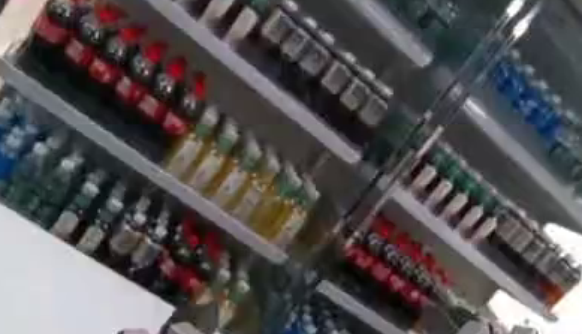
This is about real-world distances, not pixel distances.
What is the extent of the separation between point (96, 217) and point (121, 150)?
0.665 feet

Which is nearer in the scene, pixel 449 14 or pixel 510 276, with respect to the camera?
pixel 449 14

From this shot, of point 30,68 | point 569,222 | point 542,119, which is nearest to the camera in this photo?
point 30,68

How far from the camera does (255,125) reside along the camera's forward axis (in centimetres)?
167.2

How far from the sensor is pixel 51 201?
4.167ft

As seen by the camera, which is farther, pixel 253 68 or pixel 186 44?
pixel 186 44

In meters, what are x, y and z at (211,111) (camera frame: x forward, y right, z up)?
(1.390, -0.221, 0.153)

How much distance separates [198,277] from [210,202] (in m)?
0.222

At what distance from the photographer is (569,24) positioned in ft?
5.249

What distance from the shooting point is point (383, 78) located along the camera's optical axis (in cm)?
158.5

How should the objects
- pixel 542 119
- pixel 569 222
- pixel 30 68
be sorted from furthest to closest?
pixel 569 222, pixel 542 119, pixel 30 68

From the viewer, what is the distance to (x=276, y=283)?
1.415m

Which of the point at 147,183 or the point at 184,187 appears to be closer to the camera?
the point at 184,187

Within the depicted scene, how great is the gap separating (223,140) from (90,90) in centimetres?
35.9

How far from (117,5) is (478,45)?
101.4cm

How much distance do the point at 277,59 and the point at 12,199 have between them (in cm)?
77.6

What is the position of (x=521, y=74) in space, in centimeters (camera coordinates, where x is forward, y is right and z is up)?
(156.8, 72.9, 29.2)

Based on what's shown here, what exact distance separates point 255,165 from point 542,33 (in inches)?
43.20

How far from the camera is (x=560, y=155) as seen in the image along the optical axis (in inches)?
64.91

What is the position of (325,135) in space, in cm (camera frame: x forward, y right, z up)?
(137.5, 9.5, 8.5)

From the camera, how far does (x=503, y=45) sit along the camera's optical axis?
134.0cm

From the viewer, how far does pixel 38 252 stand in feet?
1.672

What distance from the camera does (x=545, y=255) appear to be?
1.662m
